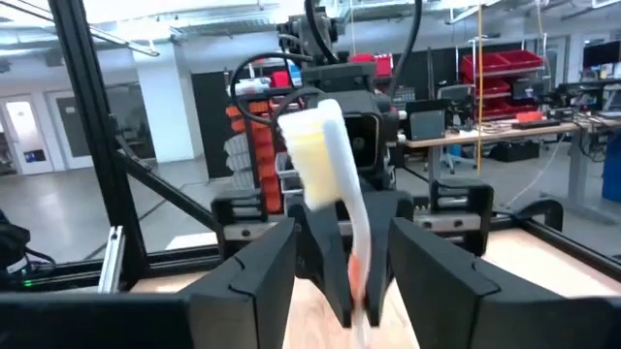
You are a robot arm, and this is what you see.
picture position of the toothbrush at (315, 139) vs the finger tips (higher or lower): Higher.
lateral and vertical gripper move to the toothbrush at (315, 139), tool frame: 0.4 inches to the left; 1.1 inches up.
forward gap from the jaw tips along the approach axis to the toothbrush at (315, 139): 0.6 inches.
